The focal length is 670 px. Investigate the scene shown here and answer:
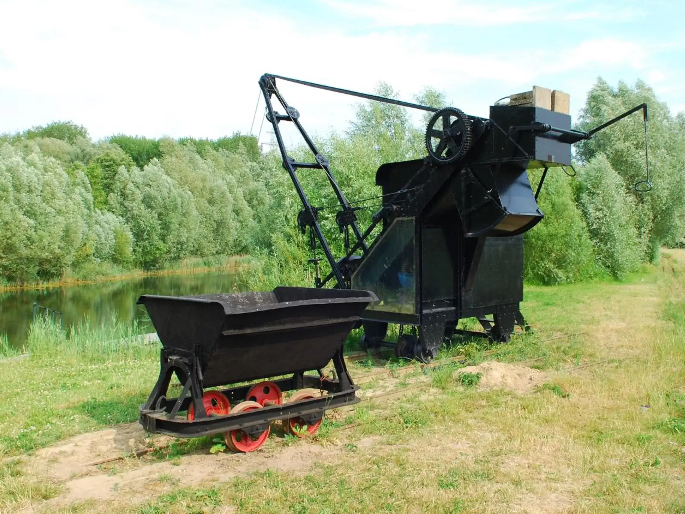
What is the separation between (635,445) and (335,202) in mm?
20618

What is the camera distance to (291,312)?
18.6ft

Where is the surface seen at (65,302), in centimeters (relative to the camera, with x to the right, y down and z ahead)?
(-1142, 185, 2838)

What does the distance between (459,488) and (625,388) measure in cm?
348

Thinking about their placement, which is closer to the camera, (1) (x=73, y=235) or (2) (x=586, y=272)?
(2) (x=586, y=272)

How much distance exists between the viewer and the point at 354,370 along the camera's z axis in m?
9.12

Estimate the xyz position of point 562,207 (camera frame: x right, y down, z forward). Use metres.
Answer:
(8.34, -1.87, 25.11)

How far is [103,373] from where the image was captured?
9155 mm

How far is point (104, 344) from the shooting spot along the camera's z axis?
12.3m

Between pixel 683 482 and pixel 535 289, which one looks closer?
pixel 683 482

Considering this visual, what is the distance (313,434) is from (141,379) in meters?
3.28

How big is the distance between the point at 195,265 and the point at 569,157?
1533 inches

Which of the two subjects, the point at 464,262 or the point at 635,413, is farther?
the point at 464,262

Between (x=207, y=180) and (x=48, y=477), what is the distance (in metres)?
48.1

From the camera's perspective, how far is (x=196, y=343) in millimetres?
5568

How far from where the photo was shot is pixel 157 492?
477 cm

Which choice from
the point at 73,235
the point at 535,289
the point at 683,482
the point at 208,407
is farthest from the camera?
the point at 73,235

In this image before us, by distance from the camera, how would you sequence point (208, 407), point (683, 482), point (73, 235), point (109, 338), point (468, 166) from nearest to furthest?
1. point (683, 482)
2. point (208, 407)
3. point (468, 166)
4. point (109, 338)
5. point (73, 235)

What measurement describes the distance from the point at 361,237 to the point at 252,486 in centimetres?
602

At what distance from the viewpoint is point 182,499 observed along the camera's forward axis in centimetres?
459

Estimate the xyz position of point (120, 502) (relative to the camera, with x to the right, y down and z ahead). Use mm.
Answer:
(-1480, 1636, 4602)

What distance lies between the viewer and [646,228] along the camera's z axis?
33.3m

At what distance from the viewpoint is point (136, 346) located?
12292 mm
